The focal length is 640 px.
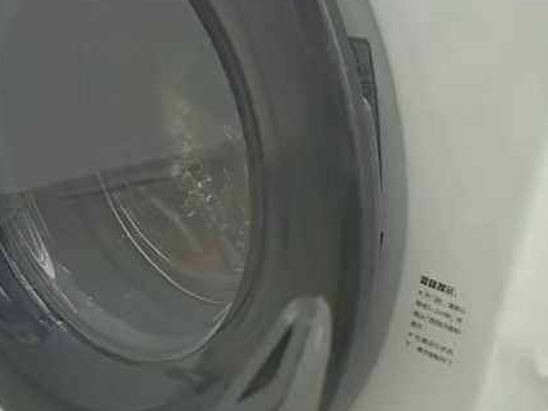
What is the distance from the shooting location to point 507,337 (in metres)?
0.30

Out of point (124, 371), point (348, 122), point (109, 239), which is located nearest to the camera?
point (348, 122)

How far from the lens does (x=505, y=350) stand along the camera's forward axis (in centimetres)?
30.1

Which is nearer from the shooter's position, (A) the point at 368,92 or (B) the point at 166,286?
(A) the point at 368,92

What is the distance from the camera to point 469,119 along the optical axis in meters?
0.27

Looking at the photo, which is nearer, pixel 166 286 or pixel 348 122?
pixel 348 122

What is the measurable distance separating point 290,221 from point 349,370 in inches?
3.04

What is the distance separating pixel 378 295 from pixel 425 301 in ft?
0.08

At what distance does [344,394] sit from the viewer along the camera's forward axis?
322 millimetres

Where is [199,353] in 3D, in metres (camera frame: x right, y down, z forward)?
(-0.045, 0.093, 0.416)

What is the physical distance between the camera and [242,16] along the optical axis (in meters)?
0.30

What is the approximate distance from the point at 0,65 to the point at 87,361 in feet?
0.71

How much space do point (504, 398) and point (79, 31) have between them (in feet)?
1.19

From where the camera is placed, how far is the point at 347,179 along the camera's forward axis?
284 mm

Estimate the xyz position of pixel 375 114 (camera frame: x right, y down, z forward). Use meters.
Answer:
(0.045, -0.040, 0.285)

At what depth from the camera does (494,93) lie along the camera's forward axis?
0.26 meters

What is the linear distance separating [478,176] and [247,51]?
0.12 metres

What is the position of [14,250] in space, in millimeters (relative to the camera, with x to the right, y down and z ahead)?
(-188, 35, 532)

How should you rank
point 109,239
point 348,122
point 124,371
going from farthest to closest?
point 109,239
point 124,371
point 348,122

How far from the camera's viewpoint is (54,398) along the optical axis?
0.49m

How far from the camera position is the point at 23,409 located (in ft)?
1.68

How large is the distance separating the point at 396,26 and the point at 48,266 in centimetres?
34.6

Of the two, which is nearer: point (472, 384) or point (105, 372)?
point (472, 384)
